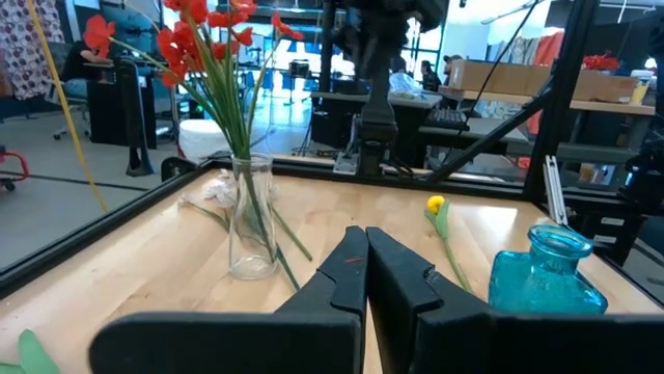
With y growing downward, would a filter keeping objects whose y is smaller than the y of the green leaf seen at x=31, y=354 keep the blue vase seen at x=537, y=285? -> Yes.
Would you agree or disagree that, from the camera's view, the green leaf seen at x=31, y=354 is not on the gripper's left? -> Disagree.
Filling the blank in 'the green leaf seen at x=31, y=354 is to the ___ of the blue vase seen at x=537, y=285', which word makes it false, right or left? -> Right.
